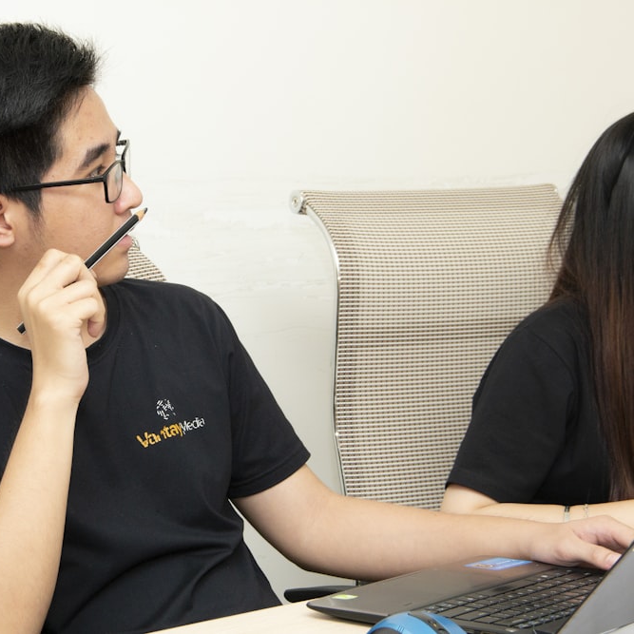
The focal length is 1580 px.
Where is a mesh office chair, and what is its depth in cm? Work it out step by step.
Pixel: (421, 321)
Edge pixels: (338, 589), (464, 190)
Apparent span = √((464 - 338)² + (589 - 190)²) = 418 px
Physical span ≈ 47.3 cm
Distance from the camera = focal length · physical span / apparent span = 1580 · 47.3 / 418 = 178.8 cm
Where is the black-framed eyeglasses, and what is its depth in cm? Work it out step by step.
Pixel: (105, 179)
Edge pixels: (8, 190), (128, 167)
Apparent span = √((128 - 8)² + (190 - 167)²) = 122 px
Physical span ≈ 11.7 cm
Distance from the camera = focal length · physical span / apparent span = 1580 · 11.7 / 122 = 151.5 cm
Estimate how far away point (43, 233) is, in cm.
149.4
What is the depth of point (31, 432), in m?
1.36
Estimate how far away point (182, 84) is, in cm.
203.3
